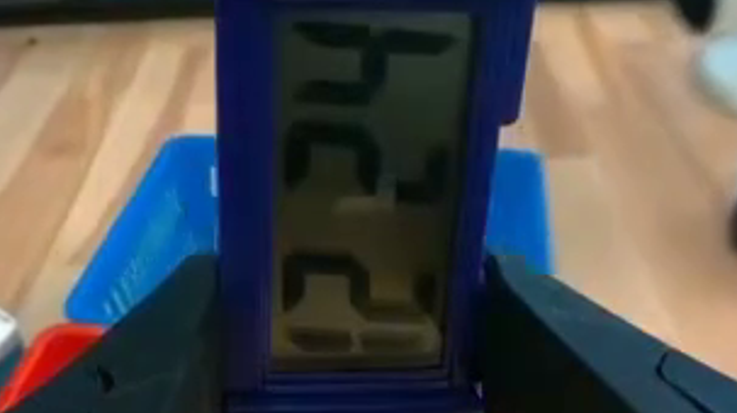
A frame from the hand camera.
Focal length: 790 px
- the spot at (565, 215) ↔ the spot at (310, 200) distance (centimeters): 30
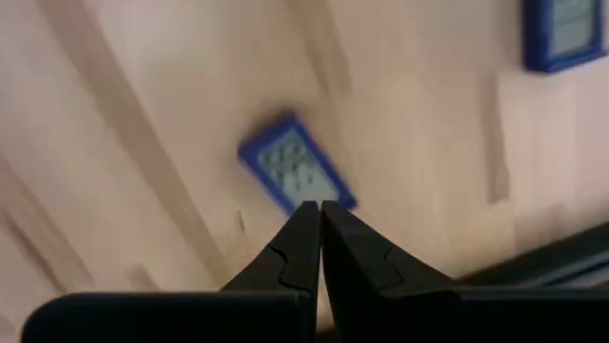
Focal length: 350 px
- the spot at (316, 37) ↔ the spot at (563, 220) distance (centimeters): 20
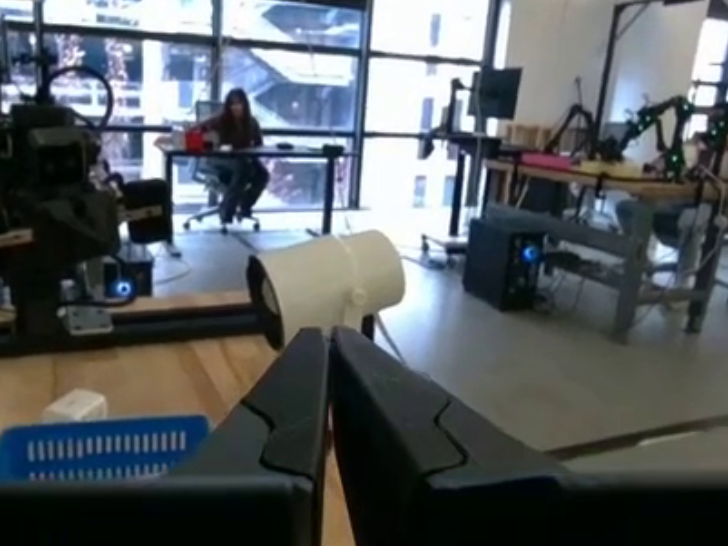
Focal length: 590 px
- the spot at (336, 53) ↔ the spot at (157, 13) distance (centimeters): 141
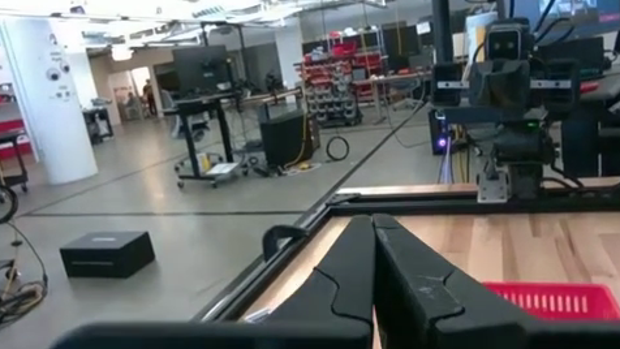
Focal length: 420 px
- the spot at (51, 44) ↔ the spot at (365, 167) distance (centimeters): 408
